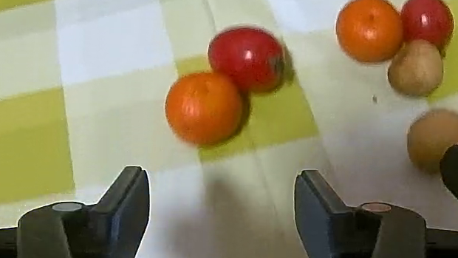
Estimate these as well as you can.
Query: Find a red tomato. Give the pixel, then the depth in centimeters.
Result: <247, 58>, 23.6 centimeters
